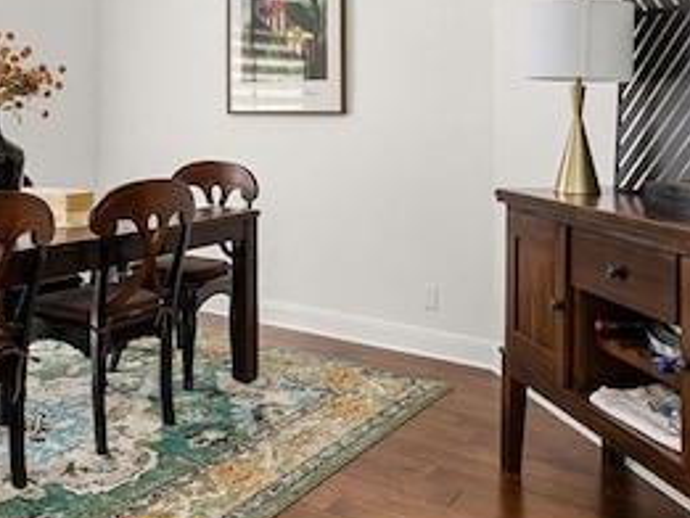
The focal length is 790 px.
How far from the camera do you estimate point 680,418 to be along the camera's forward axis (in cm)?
209

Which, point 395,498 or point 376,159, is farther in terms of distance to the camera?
point 376,159

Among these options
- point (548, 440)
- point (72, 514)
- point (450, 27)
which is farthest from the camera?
point (450, 27)

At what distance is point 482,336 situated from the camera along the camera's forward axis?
4.11m

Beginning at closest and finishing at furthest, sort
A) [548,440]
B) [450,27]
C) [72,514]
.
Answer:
[72,514] < [548,440] < [450,27]

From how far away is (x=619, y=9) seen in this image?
252 cm

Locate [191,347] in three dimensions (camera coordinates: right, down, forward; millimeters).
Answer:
(-700, 385, 3538)

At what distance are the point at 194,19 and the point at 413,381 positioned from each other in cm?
260

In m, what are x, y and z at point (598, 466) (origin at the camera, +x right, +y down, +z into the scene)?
(0.85, 0.70, 3.02)

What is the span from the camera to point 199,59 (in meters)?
4.79

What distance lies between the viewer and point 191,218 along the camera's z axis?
306 centimetres

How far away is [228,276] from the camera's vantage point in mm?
3533

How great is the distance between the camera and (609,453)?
9.79 ft

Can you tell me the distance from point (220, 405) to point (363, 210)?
1510 mm

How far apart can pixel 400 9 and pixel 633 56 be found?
1.70 metres

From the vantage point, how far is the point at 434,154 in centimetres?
414

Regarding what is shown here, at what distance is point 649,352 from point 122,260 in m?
1.73

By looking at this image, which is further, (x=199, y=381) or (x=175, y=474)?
(x=199, y=381)

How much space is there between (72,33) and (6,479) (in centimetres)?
331

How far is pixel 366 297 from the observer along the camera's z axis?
175 inches

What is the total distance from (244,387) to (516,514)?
137 cm

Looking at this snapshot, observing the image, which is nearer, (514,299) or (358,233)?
(514,299)

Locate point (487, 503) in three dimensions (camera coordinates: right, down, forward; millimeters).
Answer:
(426, 750, 2701)
